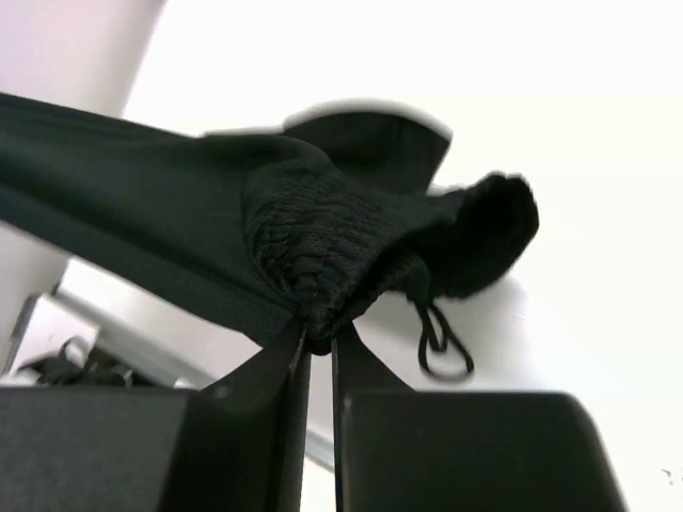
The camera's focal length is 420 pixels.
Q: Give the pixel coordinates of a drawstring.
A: (x=441, y=344)
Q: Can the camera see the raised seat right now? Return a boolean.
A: false
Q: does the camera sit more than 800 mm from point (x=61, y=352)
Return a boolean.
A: false
